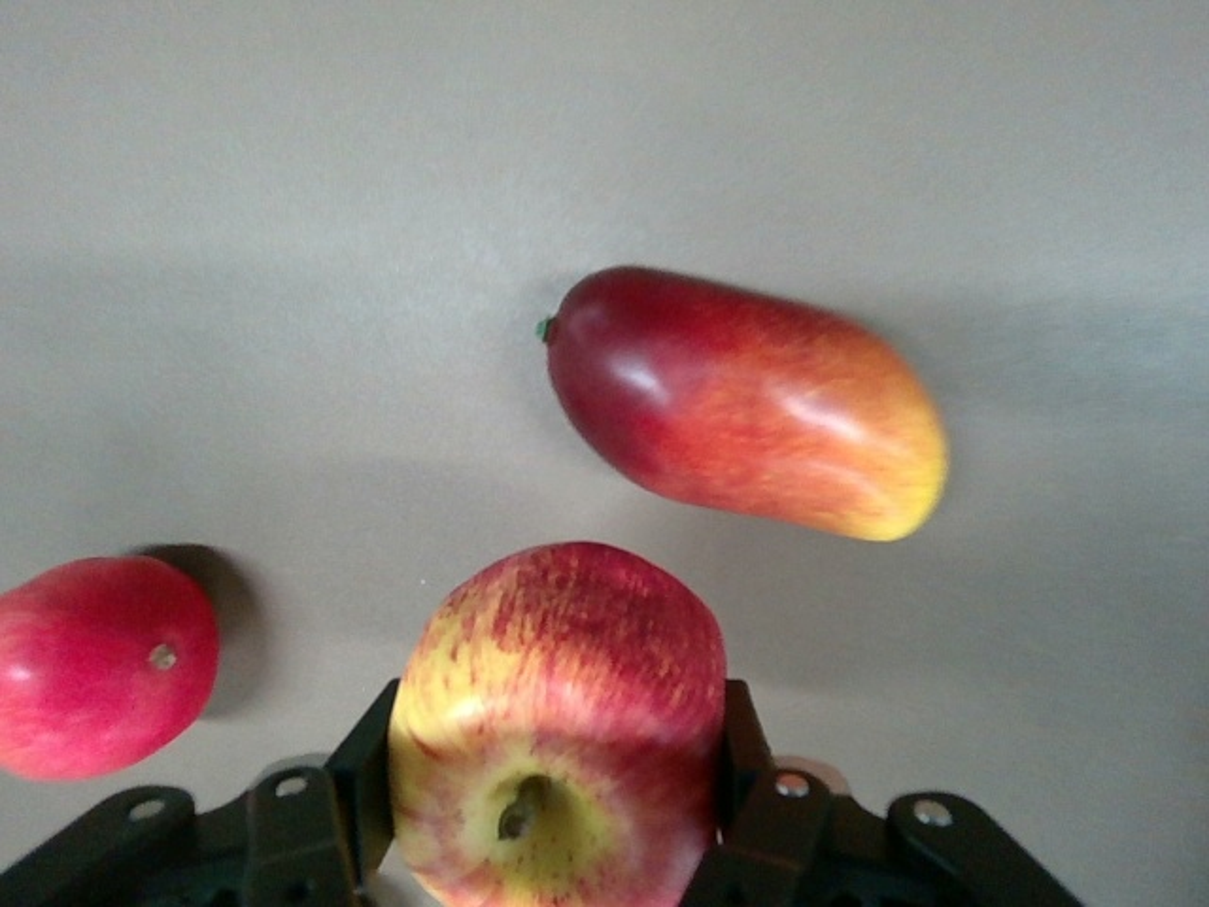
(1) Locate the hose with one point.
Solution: This photo doesn't show any hose.
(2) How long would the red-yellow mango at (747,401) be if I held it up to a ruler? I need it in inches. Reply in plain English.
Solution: About 5 inches, I think.
